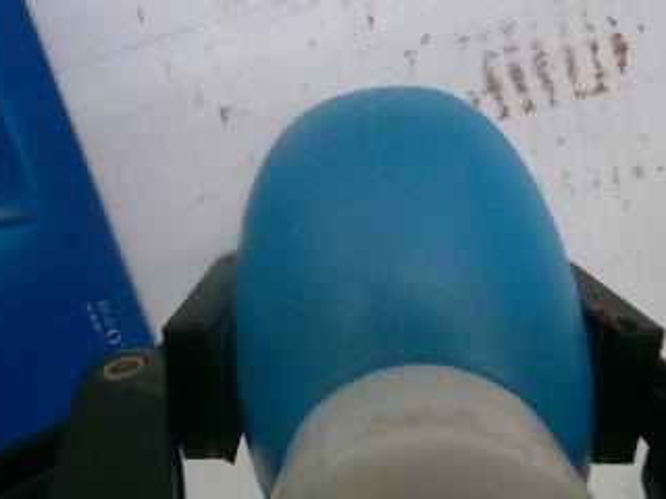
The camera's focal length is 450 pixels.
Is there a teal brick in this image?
No.
